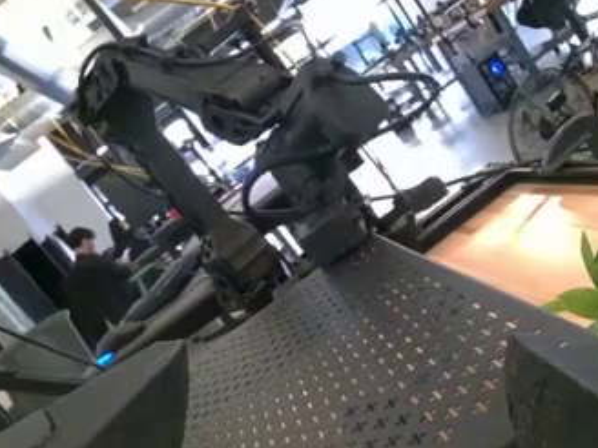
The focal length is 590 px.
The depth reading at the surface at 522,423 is 9.8 cm.
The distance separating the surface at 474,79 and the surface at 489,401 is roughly 500.6 cm.
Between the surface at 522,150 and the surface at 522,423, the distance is 295.5 cm.
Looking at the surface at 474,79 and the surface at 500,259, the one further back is the surface at 474,79.
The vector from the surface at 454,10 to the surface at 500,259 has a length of 459.8 cm.
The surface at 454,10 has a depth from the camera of 476.3 cm.
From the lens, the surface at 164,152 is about 72.5 cm away.
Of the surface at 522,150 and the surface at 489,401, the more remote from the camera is the surface at 522,150.
